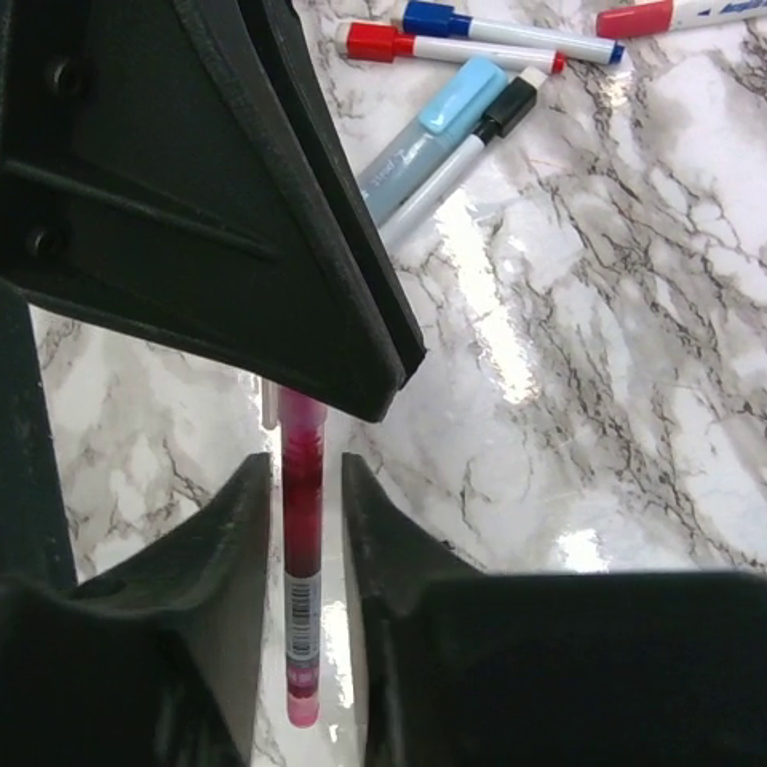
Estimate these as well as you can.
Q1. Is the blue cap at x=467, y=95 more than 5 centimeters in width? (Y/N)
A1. N

